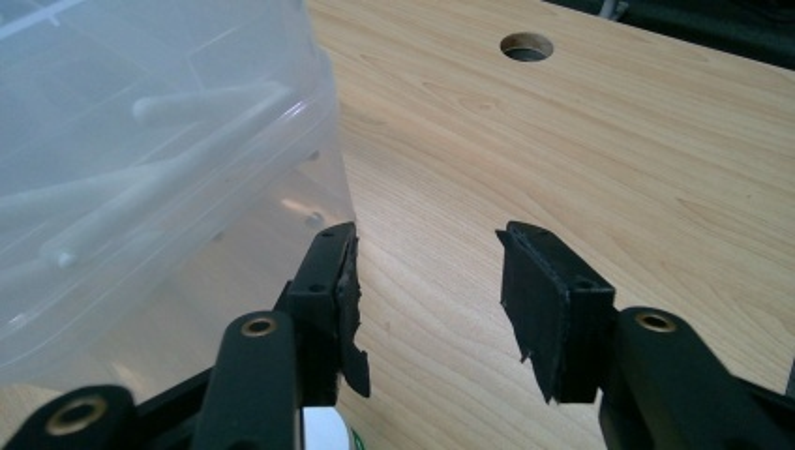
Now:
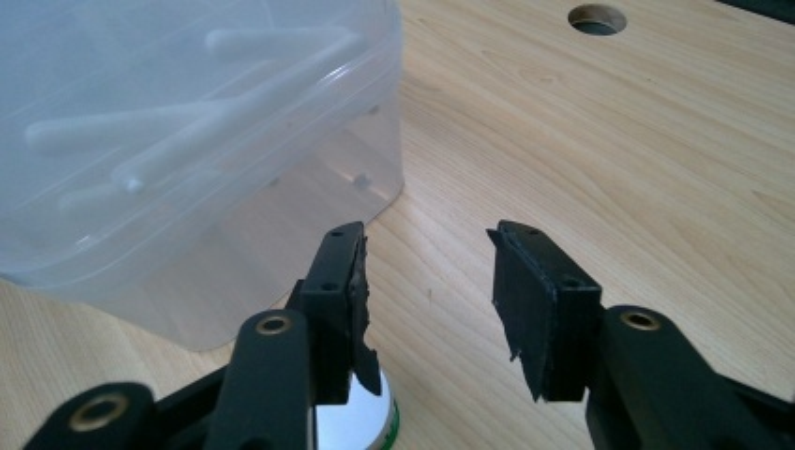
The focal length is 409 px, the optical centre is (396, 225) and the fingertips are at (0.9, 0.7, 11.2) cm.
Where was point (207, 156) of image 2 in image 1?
[144, 220]
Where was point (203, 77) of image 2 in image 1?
[133, 144]
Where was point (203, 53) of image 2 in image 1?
[131, 121]
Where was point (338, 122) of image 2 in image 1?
[279, 171]
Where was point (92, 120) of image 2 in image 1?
[15, 199]
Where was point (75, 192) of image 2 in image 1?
[1, 272]
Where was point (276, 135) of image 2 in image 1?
[216, 192]
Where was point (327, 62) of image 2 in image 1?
[261, 117]
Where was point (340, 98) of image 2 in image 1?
[278, 148]
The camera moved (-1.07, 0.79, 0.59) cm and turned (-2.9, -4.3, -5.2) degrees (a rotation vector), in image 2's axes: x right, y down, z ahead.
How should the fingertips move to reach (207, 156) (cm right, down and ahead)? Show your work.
In image 1: (144, 220)
Lens distortion: small
Without the rotation = (144, 220) rotated by (2.9, 4.3, 5.2) degrees = (186, 179)
Shift in y = 179 − 156 = 23 px
Pixels from centre = 179 − 225 = -46 px
Depth = (focal length × move down − pixels from centre × move ahead) / shift = (409 × 0.79 − (-46) × 0.59) / 23 = (323.11 − (-27.14)) / 23 = 350.25 / 23 = 15.2 cm
Right of the camera = (x − centre x) × depth / focal length = (207 − 396) × 15.2 / 409 = -7.0 cm
Down from the camera = (y − centre y) × depth / focal length = (156 − 225) × 15.2 / 409 = -2.6 cm
From the fingertips = (right, down, depth) − fingertips = (-7.0, -2.6, 15.2) − (0.9, 0.7, 11.2) = (-7.9, -3.3, 4.0) cm
Is that point where the fingertips would close? no
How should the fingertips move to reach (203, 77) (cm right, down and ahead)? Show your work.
In image 1: (133, 144)
Lens distortion: small
Without the rotation = (133, 144) rotated by (2.9, 4.3, 5.2) degrees = (180, 105)
Shift in y = 105 − 77 = 28 px
Pixels from centre = 105 − 225 = -120 px
Depth = (focal length × move down − pixels from centre × move ahead) / shift = (409 × 0.79 − (-120) × 0.59) / 28 = (323.11 − (-70.8)) / 28 = 393.91 / 28 = 14.1 cm
Right of the camera = (x − centre x) × depth / focal length = (203 − 396) × 14.1 / 409 = -6.7 cm
Down from the camera = (y − centre y) × depth / focal length = (77 − 225) × 14.1 / 409 = -5.1 cm
From the fingertips = (right, down, depth) − fingertips = (-6.7, -5.1, 14.1) − (0.9, 0.7, 11.2) = (-7.6, -5.8, 2.9) cm
Is that point where the fingertips would close? no
